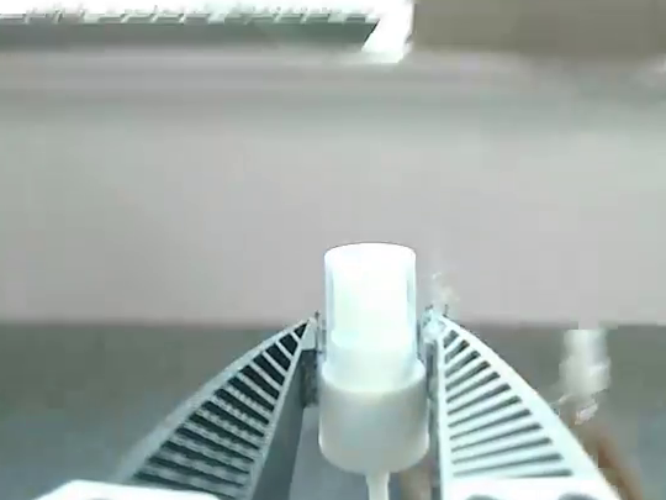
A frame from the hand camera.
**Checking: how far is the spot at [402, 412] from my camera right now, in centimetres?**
About 12.1 centimeters.

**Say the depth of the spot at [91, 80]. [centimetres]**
The camera is 44.1 centimeters from the spot at [91, 80].

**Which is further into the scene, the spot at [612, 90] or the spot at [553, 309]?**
The spot at [553, 309] sits farther back.

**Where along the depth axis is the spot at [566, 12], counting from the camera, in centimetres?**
It's roughly 36.0 centimeters from the lens.

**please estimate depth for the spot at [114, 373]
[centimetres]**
Around 52.0 centimeters.

